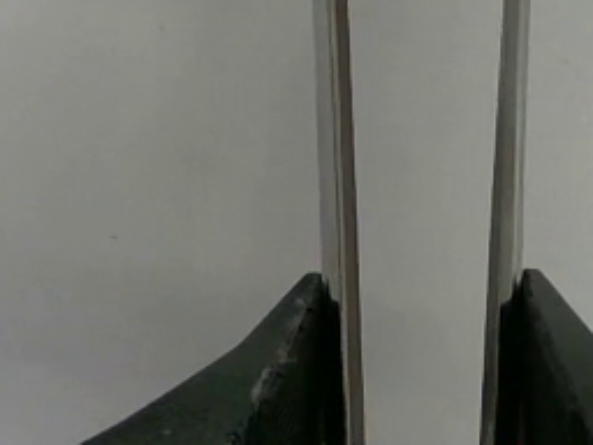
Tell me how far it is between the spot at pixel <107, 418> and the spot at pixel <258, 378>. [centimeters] about 15.0 centimeters
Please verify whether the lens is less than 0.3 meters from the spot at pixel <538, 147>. yes
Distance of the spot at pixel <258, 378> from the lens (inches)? about 4.0 inches
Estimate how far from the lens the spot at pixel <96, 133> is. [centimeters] about 24.4 centimeters
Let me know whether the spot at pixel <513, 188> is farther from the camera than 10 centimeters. yes
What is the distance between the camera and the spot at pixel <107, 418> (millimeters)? about 241 millimeters
